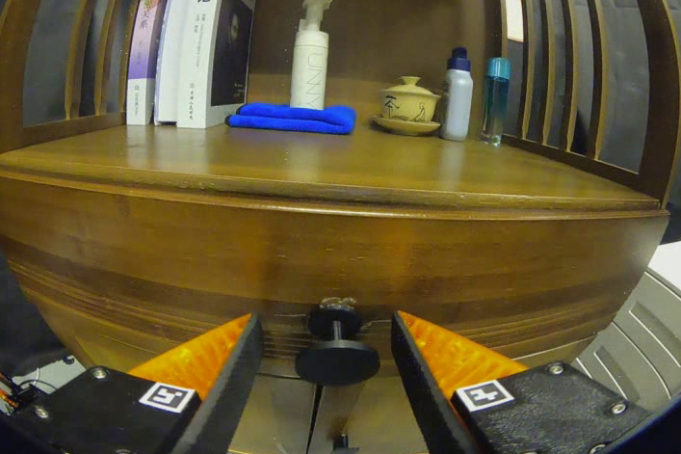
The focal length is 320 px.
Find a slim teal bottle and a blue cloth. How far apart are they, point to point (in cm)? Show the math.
Slim teal bottle: pixel (497, 67), depth ≈ 36.0 cm
Blue cloth: pixel (262, 116), depth ≈ 33.7 cm
Gap across the image ≈ 32.3 cm
Depth gap = 36.0 − 33.7 = 2.3 cm
Total distance = √(gap across the image² + depth gap²) = √(32.3² + 2.3²) = 32.4 cm
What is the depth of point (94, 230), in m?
0.133
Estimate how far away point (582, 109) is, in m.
0.251
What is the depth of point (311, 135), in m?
0.309
